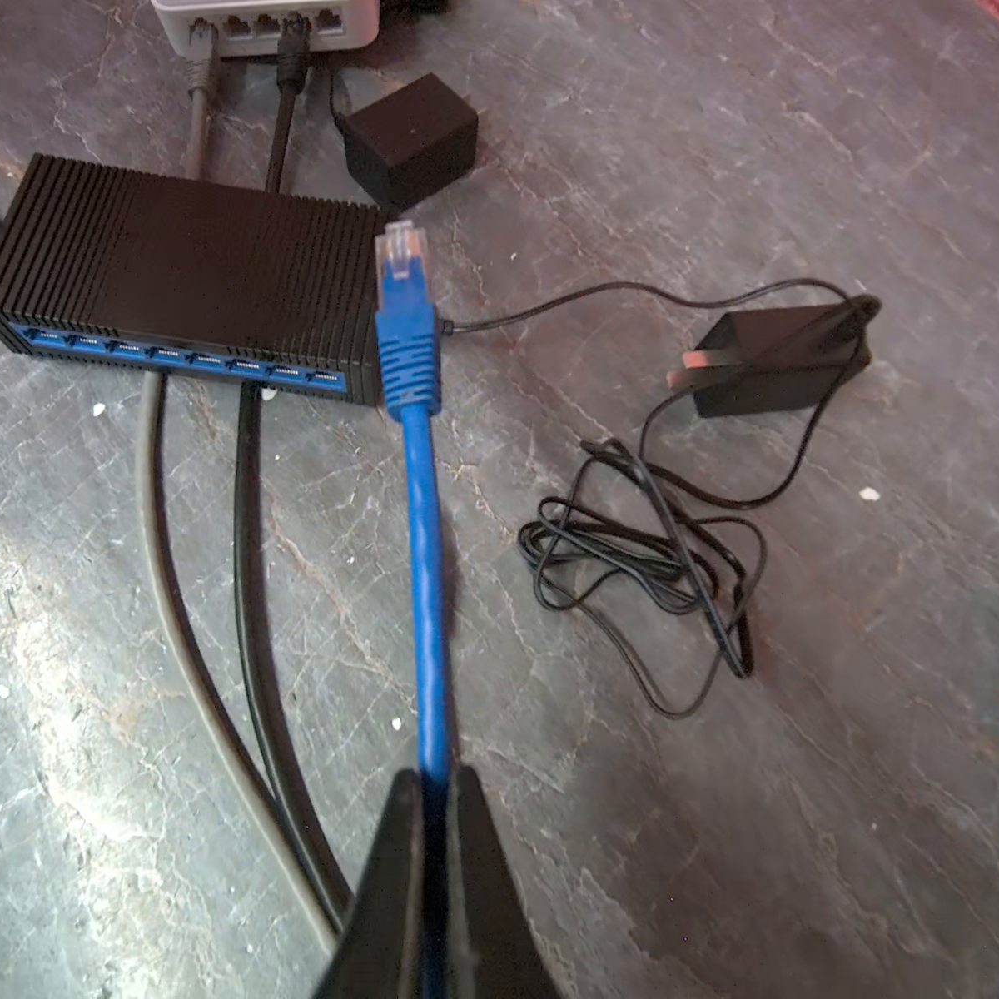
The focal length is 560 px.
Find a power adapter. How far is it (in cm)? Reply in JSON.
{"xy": [414, 133], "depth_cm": 23.6}
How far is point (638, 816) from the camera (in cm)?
18.0
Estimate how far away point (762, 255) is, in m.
0.260
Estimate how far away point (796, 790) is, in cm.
18.5
